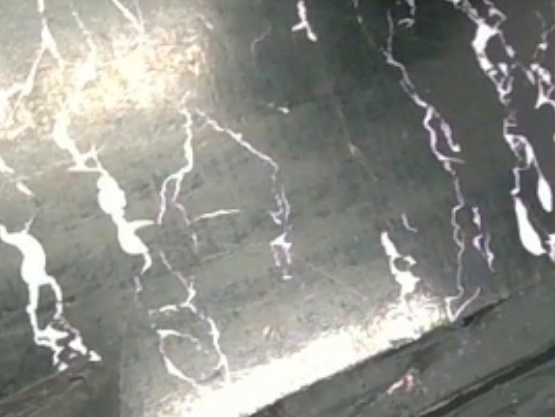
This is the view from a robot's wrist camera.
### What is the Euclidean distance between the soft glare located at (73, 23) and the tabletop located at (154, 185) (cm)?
6.1 centimeters.

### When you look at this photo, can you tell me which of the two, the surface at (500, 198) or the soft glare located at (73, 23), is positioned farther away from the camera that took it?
The surface at (500, 198).

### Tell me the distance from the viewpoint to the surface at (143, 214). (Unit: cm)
32.5 centimeters.

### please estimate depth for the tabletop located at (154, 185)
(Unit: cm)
32.7 centimeters.

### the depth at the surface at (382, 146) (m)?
0.358 meters.

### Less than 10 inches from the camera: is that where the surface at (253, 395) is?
No.

